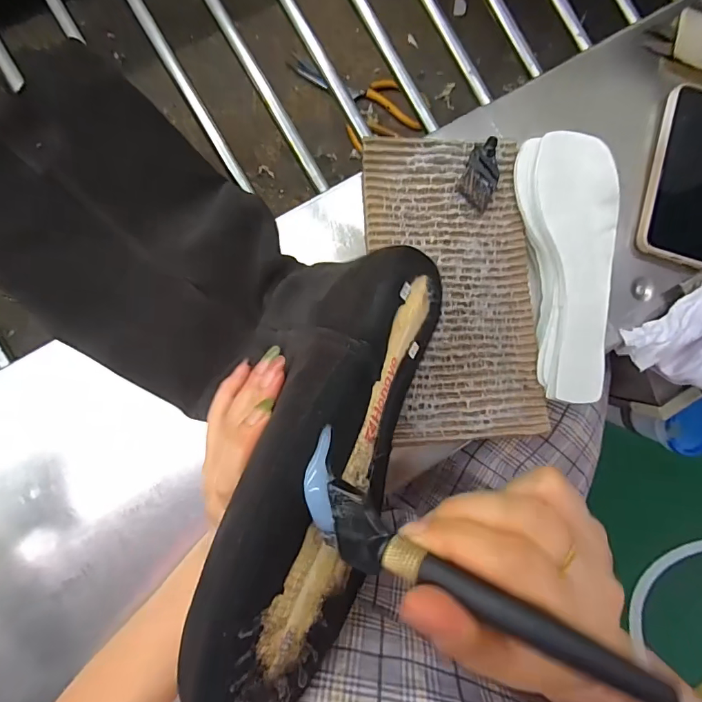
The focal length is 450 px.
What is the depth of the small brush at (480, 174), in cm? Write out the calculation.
Opposite edges: (497, 138), (469, 204)
Physical size across the view ≈ 6.2 cm
Size in pixels = √((497 − 469)² + (204 − 138)²) = 72 px
Depth = focal length × physical size / size in pixels = 450 × 6.2 / 72 = 38.8 cm
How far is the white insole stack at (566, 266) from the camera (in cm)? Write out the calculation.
Opposite edges: (559, 130), (589, 404)
Physical size across the view ≈ 23.3 cm
Size in pixels = √((589 − 559)² + (404 − 130)²) = 276 px
Depth = focal length × physical size / size in pixels = 450 × 23.3 / 276 = 38.0 cm
